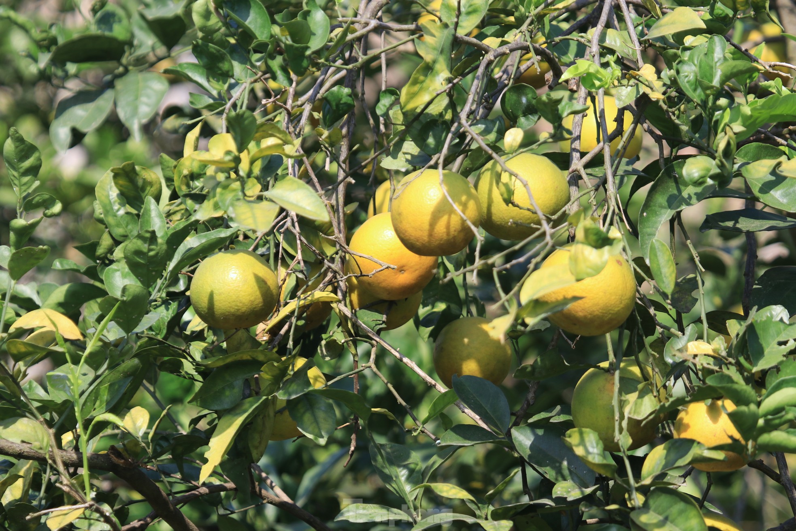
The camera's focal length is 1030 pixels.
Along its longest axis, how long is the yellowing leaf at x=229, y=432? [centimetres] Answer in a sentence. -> It's 7.9 cm long.
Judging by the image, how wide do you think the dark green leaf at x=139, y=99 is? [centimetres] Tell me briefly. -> Just about 4.1 cm.
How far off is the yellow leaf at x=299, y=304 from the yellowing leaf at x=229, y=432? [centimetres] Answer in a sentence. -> They're about 13.1 cm apart.
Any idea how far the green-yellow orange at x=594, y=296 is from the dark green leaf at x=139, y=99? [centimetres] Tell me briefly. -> Best guess: 45.1 cm.
